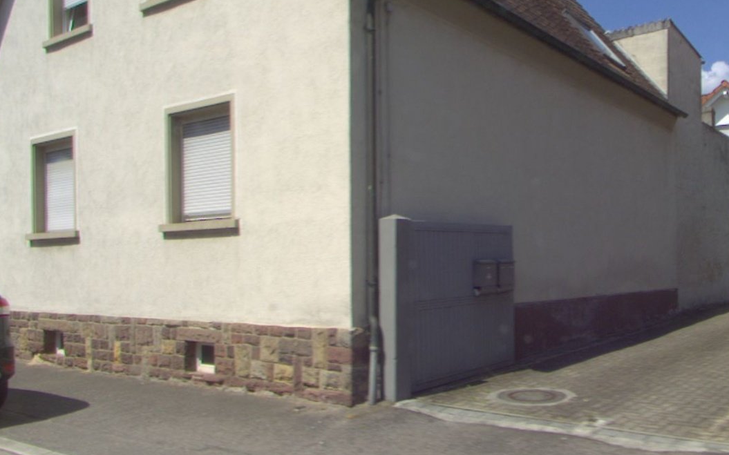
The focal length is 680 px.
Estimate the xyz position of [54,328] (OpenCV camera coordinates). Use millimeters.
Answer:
(-4572, 1494, 11100)

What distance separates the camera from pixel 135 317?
31.7 ft

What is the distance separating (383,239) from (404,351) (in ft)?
3.76

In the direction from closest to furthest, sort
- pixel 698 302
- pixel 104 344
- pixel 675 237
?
1. pixel 104 344
2. pixel 675 237
3. pixel 698 302

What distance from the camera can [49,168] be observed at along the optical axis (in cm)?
1184

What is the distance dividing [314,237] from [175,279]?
2.55 metres

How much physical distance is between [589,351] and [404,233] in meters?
4.51

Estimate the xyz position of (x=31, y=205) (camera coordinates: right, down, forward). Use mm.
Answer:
(-5135, -302, 11780)

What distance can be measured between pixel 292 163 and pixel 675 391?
483 cm

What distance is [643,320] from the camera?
12705 millimetres

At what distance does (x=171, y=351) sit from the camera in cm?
908

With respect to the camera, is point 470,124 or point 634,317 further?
point 634,317

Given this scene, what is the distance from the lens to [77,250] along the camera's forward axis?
35.3ft

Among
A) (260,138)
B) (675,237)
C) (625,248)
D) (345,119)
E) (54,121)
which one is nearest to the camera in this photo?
(345,119)

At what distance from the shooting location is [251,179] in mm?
8151

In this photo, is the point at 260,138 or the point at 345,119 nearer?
the point at 345,119

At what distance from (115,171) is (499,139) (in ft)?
17.4

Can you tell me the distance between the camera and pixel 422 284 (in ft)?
24.6

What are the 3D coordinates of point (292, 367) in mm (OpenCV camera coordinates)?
(-760, 1471, 7555)

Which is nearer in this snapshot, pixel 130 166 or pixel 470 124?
pixel 470 124

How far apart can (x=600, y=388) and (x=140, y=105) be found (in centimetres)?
689

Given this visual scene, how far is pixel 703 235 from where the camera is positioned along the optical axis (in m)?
16.0

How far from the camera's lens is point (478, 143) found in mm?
8747
